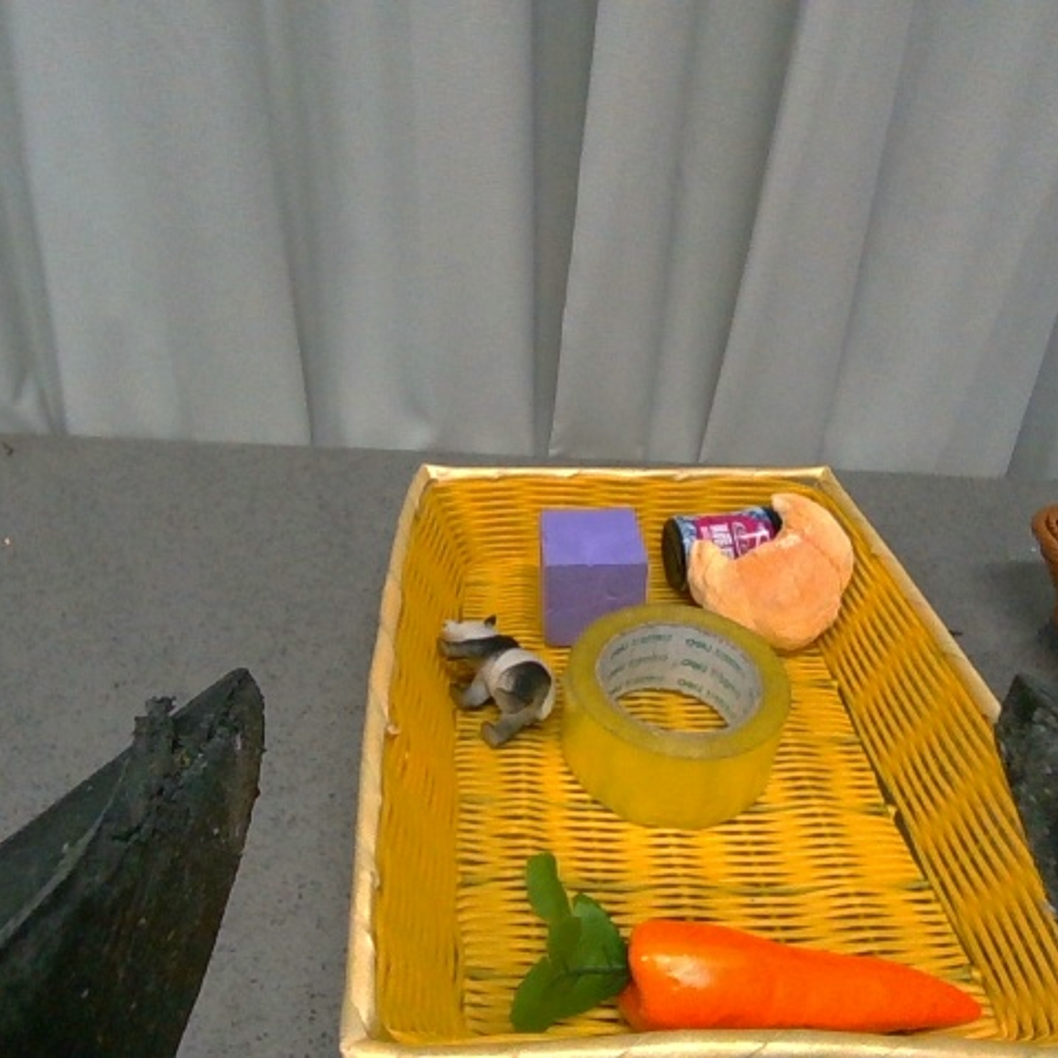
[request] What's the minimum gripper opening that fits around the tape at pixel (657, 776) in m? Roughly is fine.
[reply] My estimate is 0.10 m.
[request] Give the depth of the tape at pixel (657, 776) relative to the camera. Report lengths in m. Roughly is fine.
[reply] Estimated at 0.40 m.
